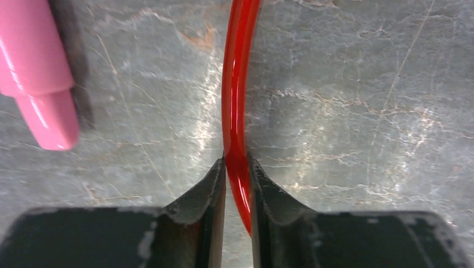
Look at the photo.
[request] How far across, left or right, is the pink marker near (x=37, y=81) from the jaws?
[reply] Just about 9.9 cm left.
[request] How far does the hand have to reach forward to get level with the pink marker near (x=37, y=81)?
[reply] Approx. 1.6 cm.
